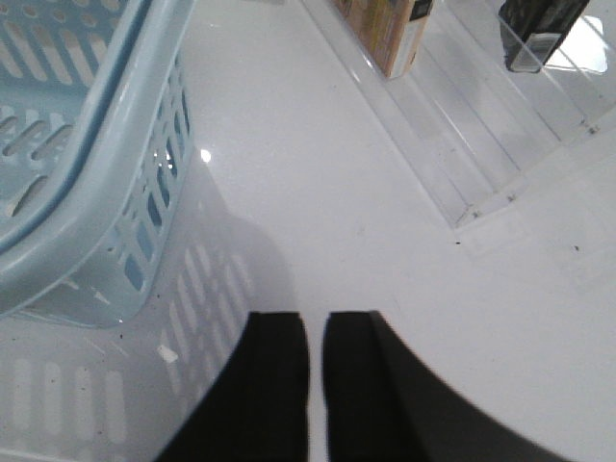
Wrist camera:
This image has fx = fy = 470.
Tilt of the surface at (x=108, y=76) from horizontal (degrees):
6
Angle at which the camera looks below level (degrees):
67
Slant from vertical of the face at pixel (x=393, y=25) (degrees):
2
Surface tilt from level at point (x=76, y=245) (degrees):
79
